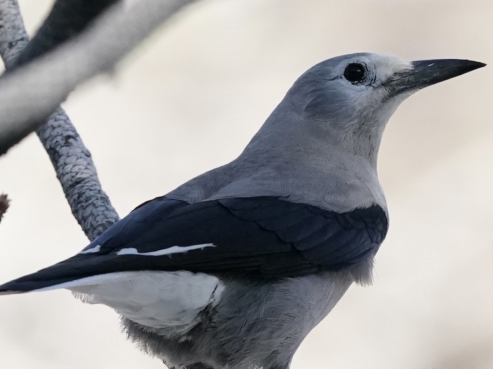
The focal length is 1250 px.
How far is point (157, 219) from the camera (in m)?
0.522
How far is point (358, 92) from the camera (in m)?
0.612
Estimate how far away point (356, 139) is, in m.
0.620
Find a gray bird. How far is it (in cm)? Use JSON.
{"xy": [259, 232], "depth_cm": 53.6}
